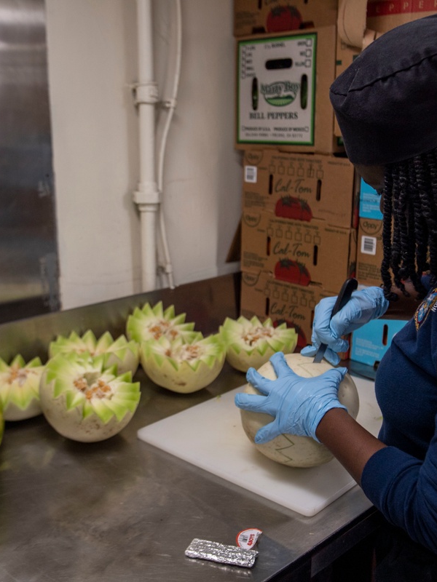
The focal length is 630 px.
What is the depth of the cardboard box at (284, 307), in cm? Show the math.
Endpoints: (241, 274), (338, 291)
Actual size ~ 34.2 cm
Size in the image = sqrt((338 - 241)**2 + (291 - 274)**2) = 98 px
Distance from the camera = focal length * actual size / size in the image = 630 * 34.2 / 98 = 219.9 cm
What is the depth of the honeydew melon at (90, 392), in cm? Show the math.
Endpoints: (39, 394), (141, 394)
Actual size ~ 22.6 cm
Size in the image = 141 - 39 = 102 px
Distance from the camera = focal length * actual size / size in the image = 630 * 22.6 / 102 = 139.6 cm
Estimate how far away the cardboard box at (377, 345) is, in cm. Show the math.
Endpoints: (350, 359), (408, 321)
Actual size ~ 21.4 cm
Size in the image = sqrt((408 - 350)**2 + (359 - 321)**2) = 69 px
Distance from the camera = focal length * actual size / size in the image = 630 * 21.4 / 69 = 195.4 cm
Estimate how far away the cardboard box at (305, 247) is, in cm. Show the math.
Endpoints: (240, 249), (355, 257)
Actual size ~ 38.3 cm
Size in the image = sqrt((355 - 240)**2 + (257 - 249)**2) = 115 px
Distance from the camera = focal length * actual size / size in the image = 630 * 38.3 / 115 = 209.8 cm
